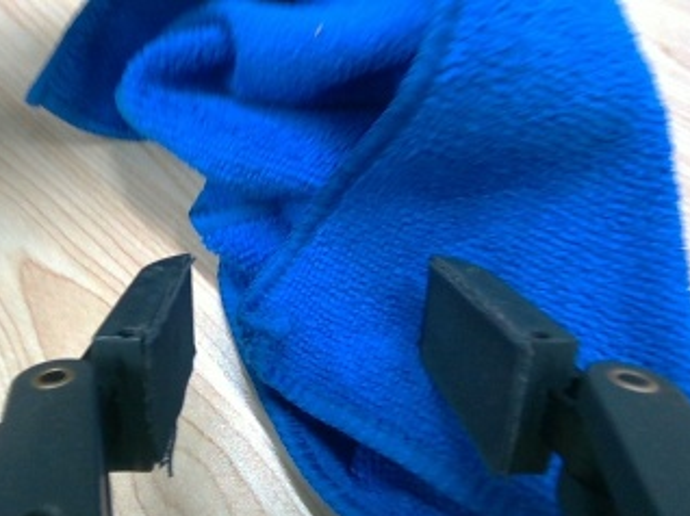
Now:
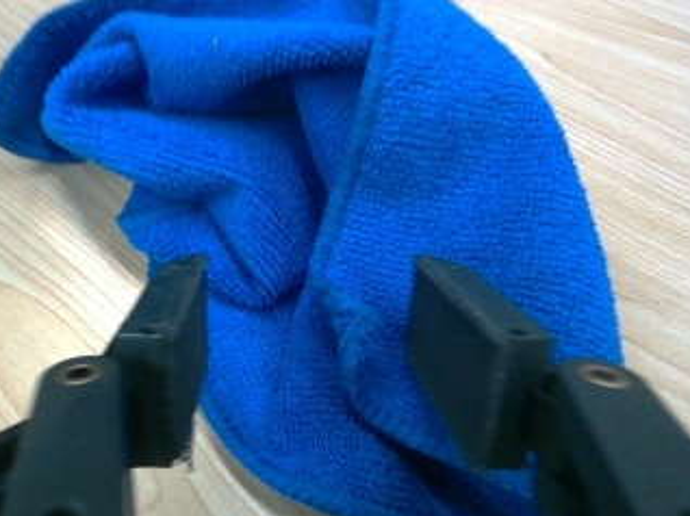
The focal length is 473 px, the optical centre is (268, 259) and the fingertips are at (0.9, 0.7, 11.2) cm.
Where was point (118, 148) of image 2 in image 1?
[194, 142]
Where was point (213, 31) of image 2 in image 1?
[319, 18]
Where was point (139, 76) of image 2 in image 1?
[225, 64]
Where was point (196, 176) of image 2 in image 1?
[275, 180]
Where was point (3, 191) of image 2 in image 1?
[65, 176]
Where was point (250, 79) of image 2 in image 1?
[354, 72]
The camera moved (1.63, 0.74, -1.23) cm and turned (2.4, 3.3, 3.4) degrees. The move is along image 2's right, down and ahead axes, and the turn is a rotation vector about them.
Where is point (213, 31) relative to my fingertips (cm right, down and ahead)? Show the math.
Same point in image 1: (319, 18)
Lens distortion: small
Without the rotation = (319, 18) rotated by (-2.4, -3.3, -3.4) degrees = (277, 42)
Parallax in x = 277 − 213 = 64 px
Pixels from centre = 277 − 268 = 9 px
Depth = (focal length × move right − pixels from centre × move ahead) ÷ parallax = (473 × 1.63 − 9 × (-1.23)) ÷ 64 = (770.99 − (-11.07)) ÷ 64 = 782.06 ÷ 64 = 12.2 cm
Right of the camera = (x − centre x) × depth ÷ focal length = (213 − 268) × 12.2 ÷ 473 = -1.4 cm
Down from the camera = (y − centre y) × depth ÷ focal length = (31 − 259) × 12.2 ÷ 473 = -5.9 cm
From the fingertips = (right, down, depth) − fingertips = (-1.4, -5.9, 12.2) − (0.9, 0.7, 11.2) = (-2.3, -6.6, 1.0) cm
If I closed now, would that point be between the fingertips? no
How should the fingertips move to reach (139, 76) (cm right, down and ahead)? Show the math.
Same point in image 1: (225, 64)
Lens distortion: small
Without the rotation = (225, 64) rotated by (-2.4, -3.3, -3.4) degrees = (187, 89)
Parallax in x = 187 − 139 = 48 px
Pixels from centre = 187 − 268 = -81 px
Depth = (focal length × move right − pixels from centre × move ahead) ÷ parallax = (473 × 1.63 − (-81) × (-1.23)) ÷ 48 = (770.99 − 99.63) ÷ 48 = 671.36 ÷ 48 = 14.0 cm
Right of the camera = (x − centre x) × depth ÷ focal length = (139 − 268) × 14.0 ÷ 473 = -3.8 cm
Down from the camera = (y − centre y) × depth ÷ focal length = (76 − 259) × 14.0 ÷ 473 = -5.4 cm
From the fingertips = (right, down, depth) − fingertips = (-3.8, -5.4, 14.0) − (0.9, 0.7, 11.2) = (-4.7, -6.1, 2.8) cm
If I closed now, would that point be between the fingertips? no
